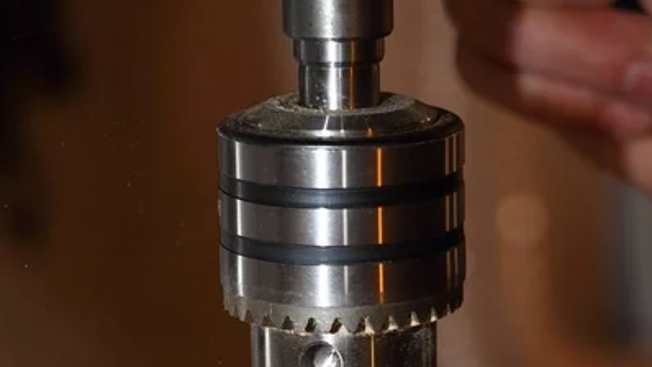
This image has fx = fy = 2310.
Q: How far is it from the black rubber ring on chuck at <339, 249> over to point <387, 112>? [millimeters] Roughly is fine.
A: 33
Q: How far is it from point <513, 13> over to point <523, 15>? [millimeters] Roughly is fine.
A: 3
Q: camera to the black rubber ring on chuck at <339, 249> longer than camera to point <513, 13>? Write 1 for yes and 0 for no.
A: 0
Q: What's the range from the camera to point <387, 112>? [millimeters] Roughly is fine.
A: 474
